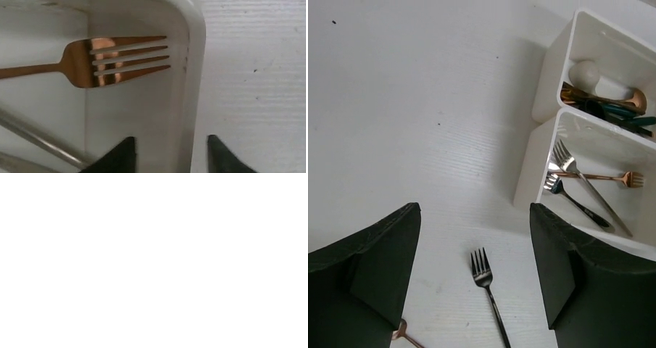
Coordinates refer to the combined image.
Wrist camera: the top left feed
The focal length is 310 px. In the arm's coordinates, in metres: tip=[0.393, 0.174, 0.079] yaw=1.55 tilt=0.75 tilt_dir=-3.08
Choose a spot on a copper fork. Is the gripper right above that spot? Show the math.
Copper fork: at (106, 61)
Where the gripper would land: (179, 125)
Offset right in the picture ≈ -0.040 m
Offset up in the picture ≈ 0.040 m
Picture right, in the arm's axes = (cos(yaw), sin(yaw)) = (cos(1.55), sin(1.55)) = (0.021, 1.000)
Picture up, in the arm's axes = (-sin(yaw), cos(yaw)) = (-1.000, 0.021)
Move = offset right × picture right + offset up × picture up = -0.040 × (0.021, 1.000) + 0.040 × (-1.000, 0.021) = (-0.041, -0.039) m
Target = tip + move = (0.393, 0.174) + (-0.041, -0.039) = (0.352, 0.135) m
Distance to move = √((-0.041)² + (-0.039)²) = 0.057 m
Lined up (within 0.02 m)? 0.057 ≥ 0.02, so no
